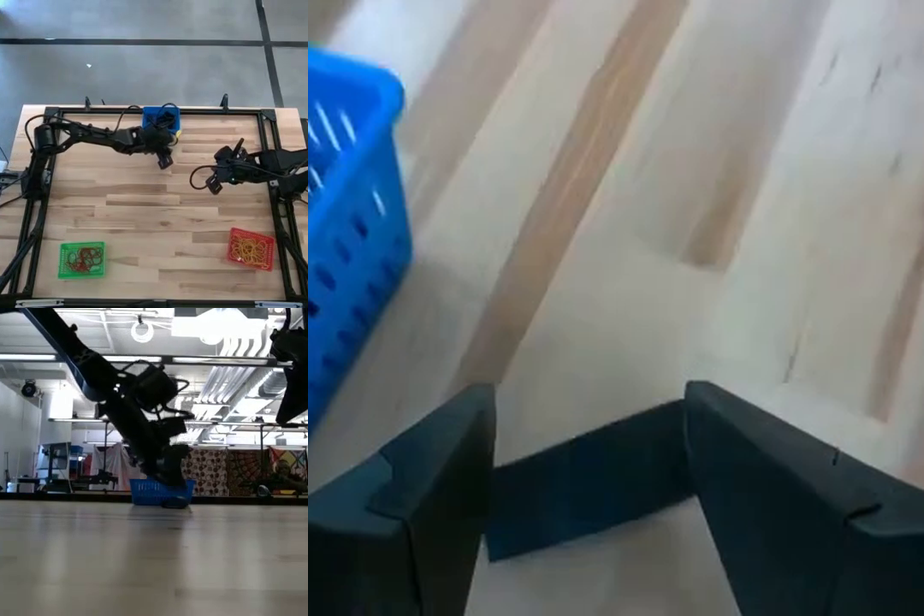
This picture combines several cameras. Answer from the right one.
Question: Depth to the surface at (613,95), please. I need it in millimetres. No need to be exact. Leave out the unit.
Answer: 179

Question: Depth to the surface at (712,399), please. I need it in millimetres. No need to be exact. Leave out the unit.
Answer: 98

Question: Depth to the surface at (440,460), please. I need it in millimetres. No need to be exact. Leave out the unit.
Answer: 68

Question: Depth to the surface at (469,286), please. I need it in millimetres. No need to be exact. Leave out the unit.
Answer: 153

